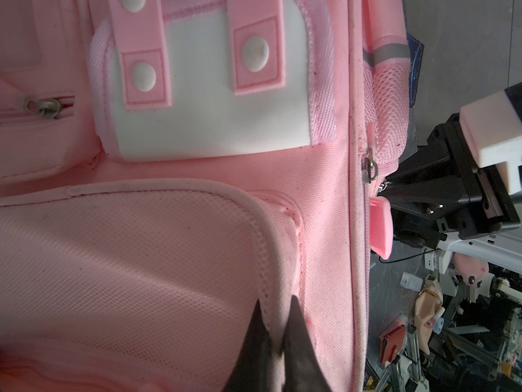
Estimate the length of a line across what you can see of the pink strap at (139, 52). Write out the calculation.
Real span ≈ 2.2 cm
Edge pixels: (118, 56), (167, 49)
Apparent span = √((167 − 118)² + (56 − 49)²) = 49 px
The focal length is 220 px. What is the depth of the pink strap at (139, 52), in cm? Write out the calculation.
Depth = focal length × real span ÷ apparent span = 220 × 2.2 ÷ 49 = 9.9 cm
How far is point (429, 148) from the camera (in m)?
0.197
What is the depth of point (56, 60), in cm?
12.0
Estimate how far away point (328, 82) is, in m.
0.099
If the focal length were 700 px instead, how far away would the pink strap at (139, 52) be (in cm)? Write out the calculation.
Depth = focal length × real span ÷ apparent span = 700 × 2.2 ÷ 49 = 31.4 cm
